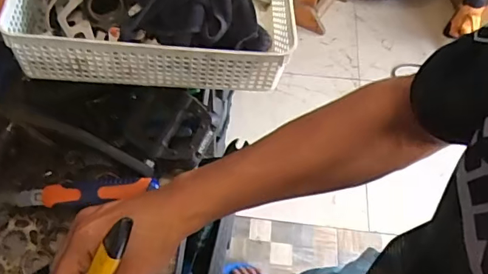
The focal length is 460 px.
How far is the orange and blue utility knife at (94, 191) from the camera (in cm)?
56.8
